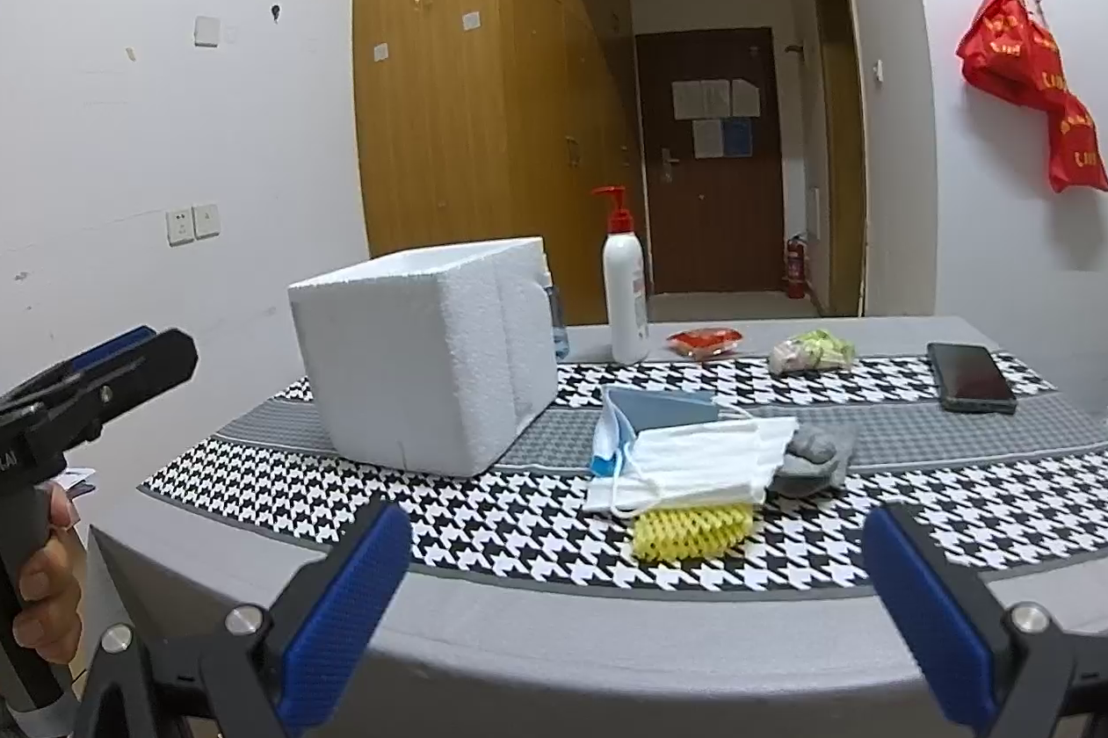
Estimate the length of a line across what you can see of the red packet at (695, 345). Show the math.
Actual span ≈ 8.6 cm
Edge pixels: (669, 347), (739, 342)
Apparent span = √((739 - 669)² + (347 - 342)²) = 70 px
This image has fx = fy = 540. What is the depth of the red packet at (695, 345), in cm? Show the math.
Distance from the camera = focal length × actual span / apparent span = 540 × 8.6 / 70 = 66.3 cm
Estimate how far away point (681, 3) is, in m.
3.491
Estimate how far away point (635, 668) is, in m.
0.219
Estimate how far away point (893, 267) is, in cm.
176.7
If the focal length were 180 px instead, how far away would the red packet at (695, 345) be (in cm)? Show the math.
Distance from the camera = focal length × actual span / apparent span = 180 × 8.6 / 70 = 22.1 cm
